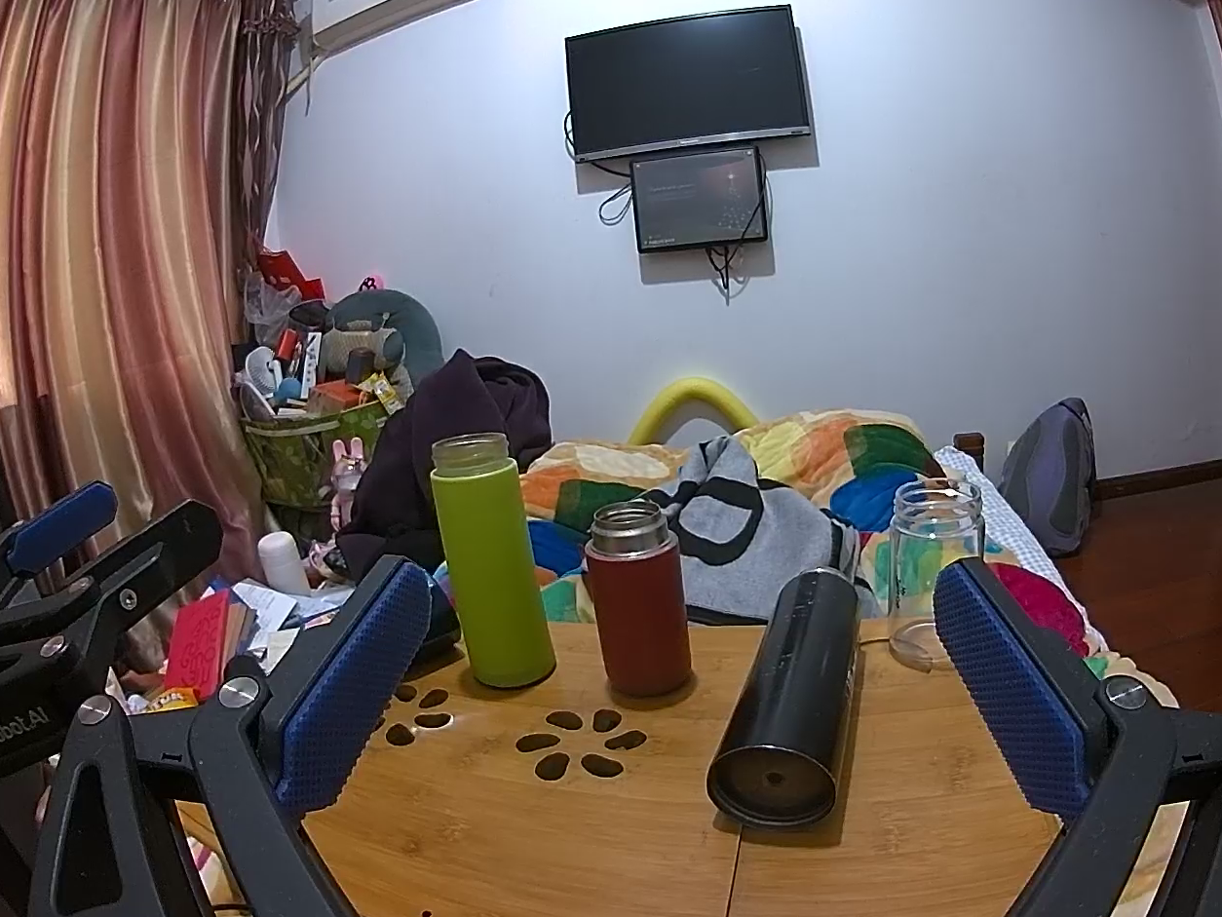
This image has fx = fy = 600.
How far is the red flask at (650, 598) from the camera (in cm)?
39.2
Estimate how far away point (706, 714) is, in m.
0.348
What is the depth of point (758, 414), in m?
1.936
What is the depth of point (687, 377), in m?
1.949
